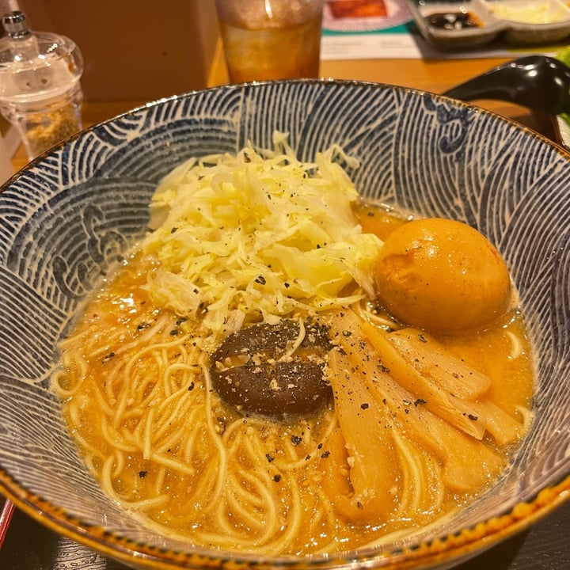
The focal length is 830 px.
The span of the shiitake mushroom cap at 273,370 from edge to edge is 39mm.
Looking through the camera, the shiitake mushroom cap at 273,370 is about 285mm away.
